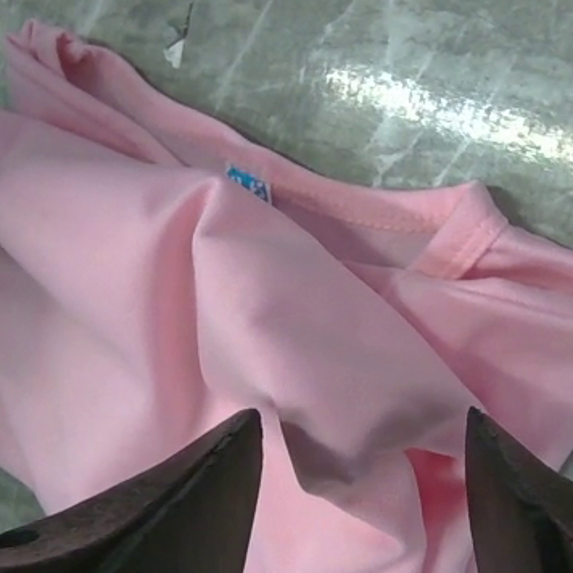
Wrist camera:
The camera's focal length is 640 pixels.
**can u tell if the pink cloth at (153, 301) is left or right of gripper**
left

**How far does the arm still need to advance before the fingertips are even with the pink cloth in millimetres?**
49

